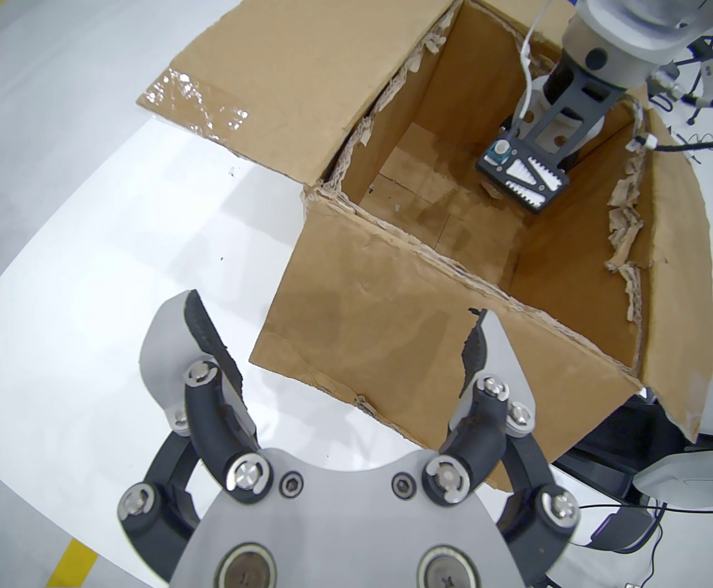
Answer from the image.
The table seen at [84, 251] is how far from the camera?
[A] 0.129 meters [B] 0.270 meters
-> [B]
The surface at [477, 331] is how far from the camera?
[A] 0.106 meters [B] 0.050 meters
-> [A]
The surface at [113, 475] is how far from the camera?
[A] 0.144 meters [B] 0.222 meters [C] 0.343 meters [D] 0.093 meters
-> [B]
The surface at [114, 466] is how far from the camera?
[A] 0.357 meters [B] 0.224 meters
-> [B]
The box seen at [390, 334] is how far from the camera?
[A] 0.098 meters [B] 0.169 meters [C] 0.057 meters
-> [B]
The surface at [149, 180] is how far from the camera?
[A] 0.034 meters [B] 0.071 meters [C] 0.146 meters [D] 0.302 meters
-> [D]
